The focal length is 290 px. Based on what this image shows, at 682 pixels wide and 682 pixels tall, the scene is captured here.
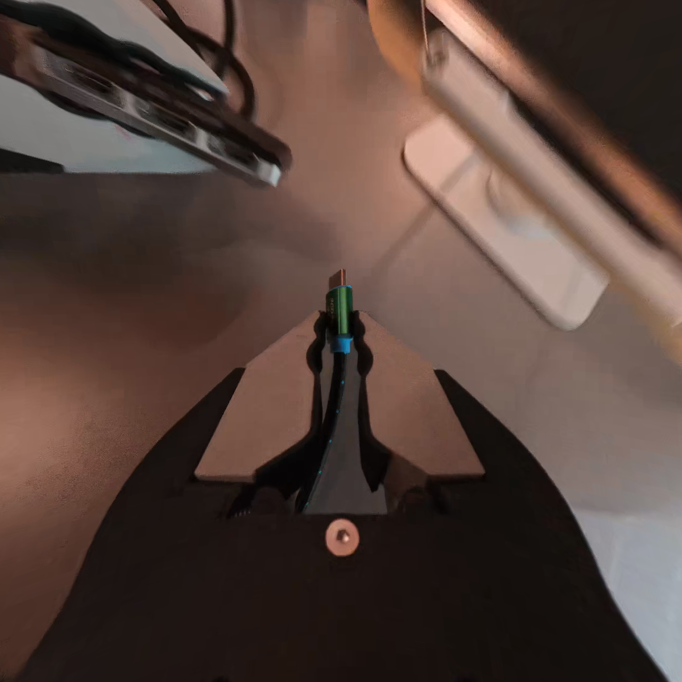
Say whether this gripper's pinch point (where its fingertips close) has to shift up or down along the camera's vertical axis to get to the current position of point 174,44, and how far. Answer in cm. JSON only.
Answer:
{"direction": "up", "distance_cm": 11.0}

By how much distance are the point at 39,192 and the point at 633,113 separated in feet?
1.017

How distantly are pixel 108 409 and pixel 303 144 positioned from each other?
22.8cm

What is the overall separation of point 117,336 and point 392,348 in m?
0.147

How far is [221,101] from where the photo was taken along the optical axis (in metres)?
0.141

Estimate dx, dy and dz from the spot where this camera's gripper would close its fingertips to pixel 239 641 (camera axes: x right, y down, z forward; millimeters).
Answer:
(-13, 55, -114)

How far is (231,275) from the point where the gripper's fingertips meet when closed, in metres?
0.080

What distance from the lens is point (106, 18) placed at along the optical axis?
10.5cm

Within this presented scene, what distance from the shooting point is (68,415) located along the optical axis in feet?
0.451

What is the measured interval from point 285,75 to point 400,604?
1.122 feet

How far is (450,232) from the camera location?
0.809 feet

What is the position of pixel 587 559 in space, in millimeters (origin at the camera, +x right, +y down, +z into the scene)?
(44, 39, 51)

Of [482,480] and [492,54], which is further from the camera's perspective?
[492,54]

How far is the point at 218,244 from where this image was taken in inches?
7.31

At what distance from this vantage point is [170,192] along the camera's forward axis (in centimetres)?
18.7

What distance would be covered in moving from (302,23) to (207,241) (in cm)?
26.1

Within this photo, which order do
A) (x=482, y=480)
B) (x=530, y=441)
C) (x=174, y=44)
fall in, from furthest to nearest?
1. (x=530, y=441)
2. (x=174, y=44)
3. (x=482, y=480)

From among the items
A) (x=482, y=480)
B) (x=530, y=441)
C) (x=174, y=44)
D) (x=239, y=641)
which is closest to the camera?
(x=239, y=641)

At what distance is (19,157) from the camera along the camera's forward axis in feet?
0.365

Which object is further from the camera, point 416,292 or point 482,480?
point 416,292

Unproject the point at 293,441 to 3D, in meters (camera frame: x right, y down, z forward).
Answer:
(-0.012, 0.025, 0.070)

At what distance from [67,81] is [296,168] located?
0.139 meters

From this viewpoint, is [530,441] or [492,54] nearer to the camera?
[492,54]

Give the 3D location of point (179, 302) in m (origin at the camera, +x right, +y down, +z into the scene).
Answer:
(-0.095, -0.022, 0.168)

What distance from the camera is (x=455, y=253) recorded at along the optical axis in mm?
241

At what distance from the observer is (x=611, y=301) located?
28.1cm

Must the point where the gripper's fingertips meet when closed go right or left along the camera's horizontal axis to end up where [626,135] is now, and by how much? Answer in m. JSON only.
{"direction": "right", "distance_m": 0.135}
